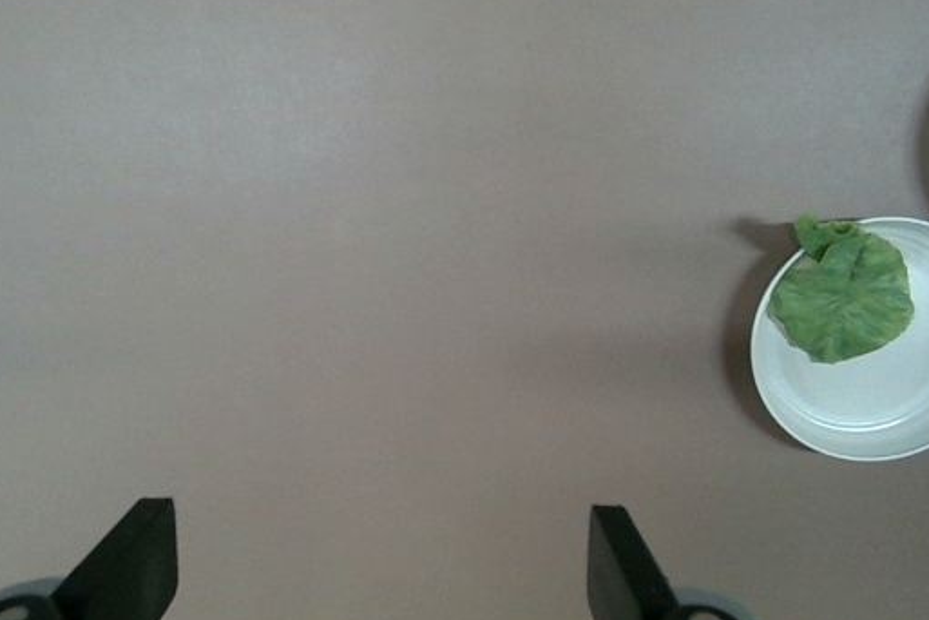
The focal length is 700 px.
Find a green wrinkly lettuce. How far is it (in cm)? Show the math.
Location: (842, 303)
Edge pixels: (823, 361), (867, 231)
Span in pixels = sqrt((867 - 823)^2 + (361 - 231)^2) = 137 px
Physical span ≈ 10.9 cm
Distance = focal length * physical span / span in pixels = 700 * 10.9 / 137 = 55.7 cm
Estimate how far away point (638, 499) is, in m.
0.605
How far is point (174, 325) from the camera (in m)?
0.605
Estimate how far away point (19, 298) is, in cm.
61.0
